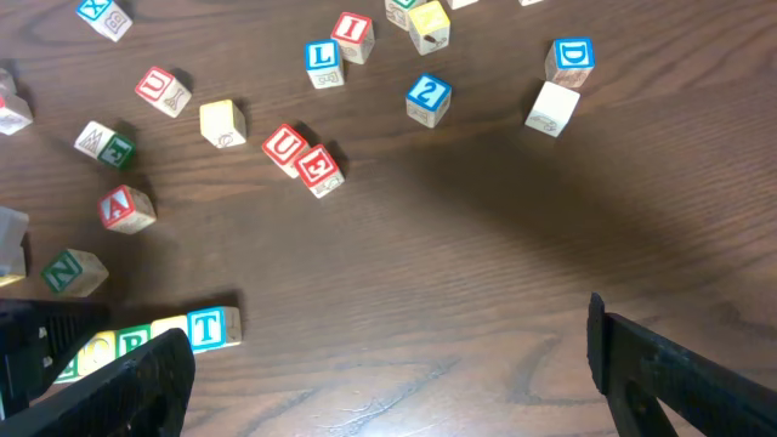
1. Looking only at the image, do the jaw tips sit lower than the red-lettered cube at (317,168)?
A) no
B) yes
B)
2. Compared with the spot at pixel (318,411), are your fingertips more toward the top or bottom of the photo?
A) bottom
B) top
B)
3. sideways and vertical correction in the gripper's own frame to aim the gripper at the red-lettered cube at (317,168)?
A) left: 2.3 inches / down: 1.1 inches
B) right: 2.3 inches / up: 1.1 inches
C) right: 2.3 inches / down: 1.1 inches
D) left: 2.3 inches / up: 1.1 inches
A)
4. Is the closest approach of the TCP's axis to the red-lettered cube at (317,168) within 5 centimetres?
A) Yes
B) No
B)
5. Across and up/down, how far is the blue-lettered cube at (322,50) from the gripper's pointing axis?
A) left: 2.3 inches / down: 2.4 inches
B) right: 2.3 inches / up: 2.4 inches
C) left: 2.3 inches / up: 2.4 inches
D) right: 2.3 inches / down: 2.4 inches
C)
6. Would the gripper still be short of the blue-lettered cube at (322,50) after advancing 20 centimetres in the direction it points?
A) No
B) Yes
B)
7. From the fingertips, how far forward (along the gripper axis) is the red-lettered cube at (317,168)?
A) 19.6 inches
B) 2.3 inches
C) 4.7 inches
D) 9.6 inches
D)
